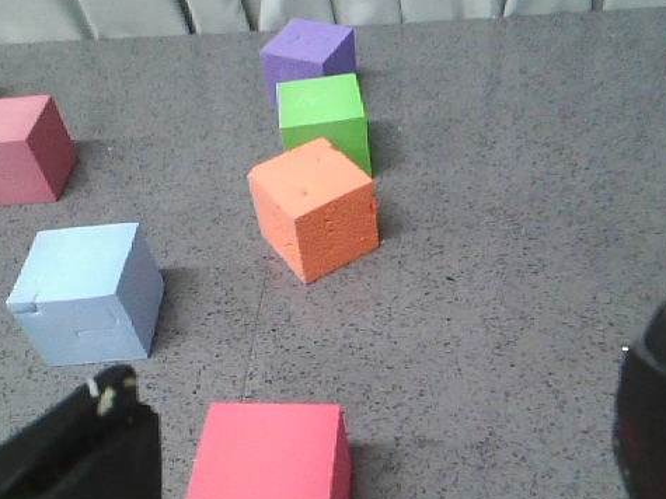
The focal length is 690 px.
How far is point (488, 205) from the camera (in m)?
0.50
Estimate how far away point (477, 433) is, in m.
0.37
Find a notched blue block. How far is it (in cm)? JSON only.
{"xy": [86, 296], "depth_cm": 38.5}
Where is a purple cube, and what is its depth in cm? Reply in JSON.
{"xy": [307, 48], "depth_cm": 56.9}
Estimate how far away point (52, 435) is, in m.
0.09
